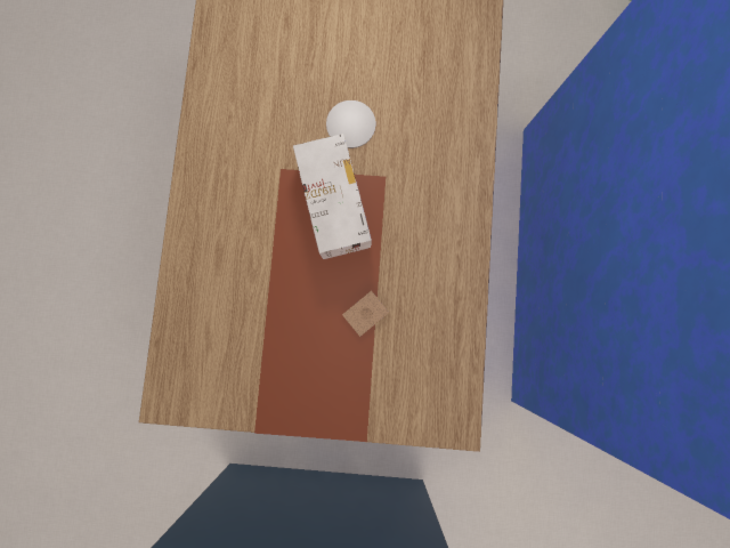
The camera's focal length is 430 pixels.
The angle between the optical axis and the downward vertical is 6 degrees.
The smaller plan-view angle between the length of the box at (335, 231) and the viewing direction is 17 degrees.
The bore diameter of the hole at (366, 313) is 2.1cm.
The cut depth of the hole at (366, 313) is 0.5cm.
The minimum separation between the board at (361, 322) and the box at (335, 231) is 7.8cm.
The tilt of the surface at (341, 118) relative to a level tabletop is 0 degrees.
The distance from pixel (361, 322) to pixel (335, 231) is 17.2cm.
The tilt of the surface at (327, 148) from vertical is 90 degrees.
